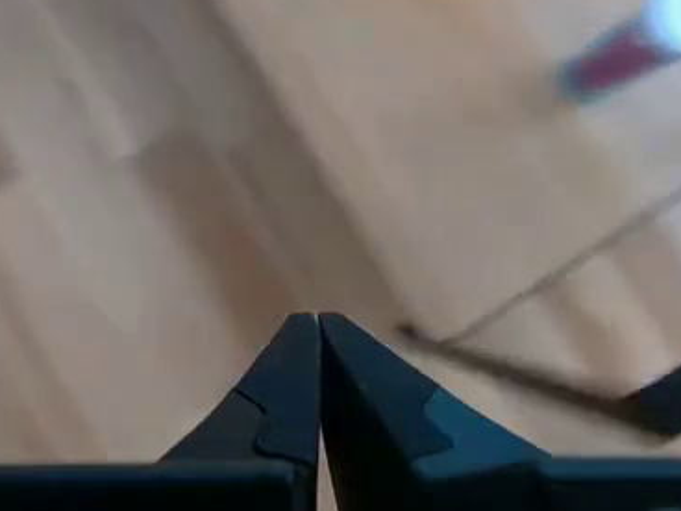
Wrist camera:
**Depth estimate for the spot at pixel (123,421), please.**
Approx. 10.6 inches.

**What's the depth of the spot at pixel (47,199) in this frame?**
Approx. 10.7 inches.

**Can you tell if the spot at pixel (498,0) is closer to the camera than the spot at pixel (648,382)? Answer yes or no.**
Yes.

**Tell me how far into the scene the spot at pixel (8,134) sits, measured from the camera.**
Approx. 10.6 inches.

